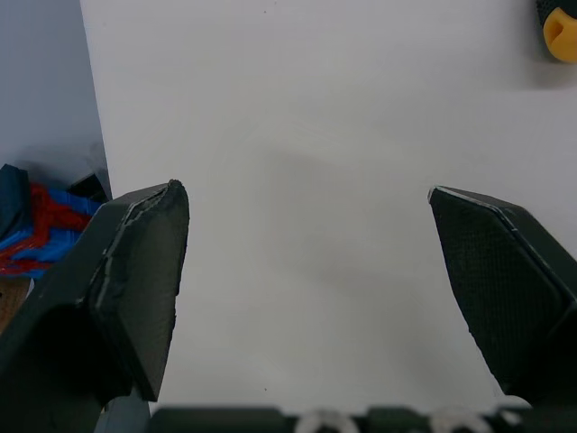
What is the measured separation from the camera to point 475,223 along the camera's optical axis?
77 millimetres

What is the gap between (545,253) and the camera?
61 millimetres

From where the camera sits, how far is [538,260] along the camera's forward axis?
0.060m

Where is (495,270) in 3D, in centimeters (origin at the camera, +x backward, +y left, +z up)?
(-7.0, -4.1, -1.1)

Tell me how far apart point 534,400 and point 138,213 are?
0.261 feet

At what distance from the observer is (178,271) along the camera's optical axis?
8.4 centimetres

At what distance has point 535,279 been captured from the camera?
0.060m

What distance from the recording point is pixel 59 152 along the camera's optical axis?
0.843 m

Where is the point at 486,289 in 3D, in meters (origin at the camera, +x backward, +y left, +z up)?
(-0.073, -0.041, -0.015)

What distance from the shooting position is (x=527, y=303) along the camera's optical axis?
0.062 m

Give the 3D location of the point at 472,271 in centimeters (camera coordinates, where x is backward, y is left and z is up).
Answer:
(-7.8, -4.1, -1.2)

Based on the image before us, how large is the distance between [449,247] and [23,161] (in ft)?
3.365

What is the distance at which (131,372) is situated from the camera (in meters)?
0.061

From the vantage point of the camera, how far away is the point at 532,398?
0.202 ft
